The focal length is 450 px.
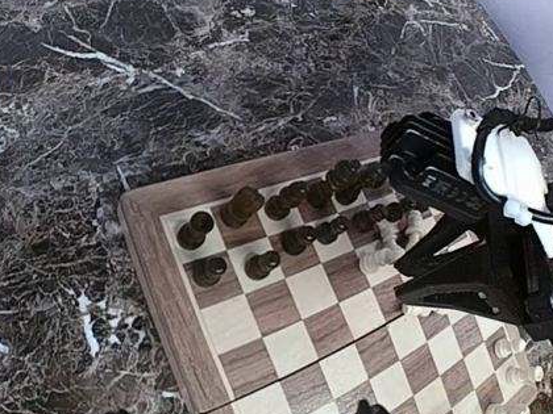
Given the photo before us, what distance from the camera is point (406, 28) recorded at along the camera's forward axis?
1.656ft

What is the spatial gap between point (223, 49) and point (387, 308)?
0.25 meters

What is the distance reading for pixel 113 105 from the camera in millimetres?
313

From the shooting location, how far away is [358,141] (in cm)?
36.6

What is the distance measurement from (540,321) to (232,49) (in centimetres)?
31.8

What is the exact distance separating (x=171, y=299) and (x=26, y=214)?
0.11m

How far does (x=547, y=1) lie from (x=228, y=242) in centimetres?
67.9

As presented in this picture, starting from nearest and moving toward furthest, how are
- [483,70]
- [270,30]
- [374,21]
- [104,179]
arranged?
[104,179] → [270,30] → [374,21] → [483,70]

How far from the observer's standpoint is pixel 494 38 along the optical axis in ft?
1.98

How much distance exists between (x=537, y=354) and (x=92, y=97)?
1.594 feet

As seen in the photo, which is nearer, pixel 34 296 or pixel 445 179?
pixel 445 179

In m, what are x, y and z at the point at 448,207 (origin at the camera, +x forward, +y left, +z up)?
(0.184, -0.073, 0.000)

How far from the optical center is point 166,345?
0.26 meters

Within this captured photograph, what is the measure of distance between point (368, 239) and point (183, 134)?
0.16 meters

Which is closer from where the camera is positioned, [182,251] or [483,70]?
[182,251]

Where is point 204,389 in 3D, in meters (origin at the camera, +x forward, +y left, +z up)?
(0.246, 0.040, -0.107)

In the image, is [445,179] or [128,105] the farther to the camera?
[128,105]

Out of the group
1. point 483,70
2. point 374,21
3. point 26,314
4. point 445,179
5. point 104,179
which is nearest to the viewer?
point 445,179

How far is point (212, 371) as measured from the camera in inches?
9.94

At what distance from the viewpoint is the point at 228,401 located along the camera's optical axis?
0.25 meters

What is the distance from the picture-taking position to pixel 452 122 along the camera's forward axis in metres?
0.18

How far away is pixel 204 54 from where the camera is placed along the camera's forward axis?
14.35 inches

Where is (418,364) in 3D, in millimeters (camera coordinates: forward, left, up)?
(312, -106, -117)
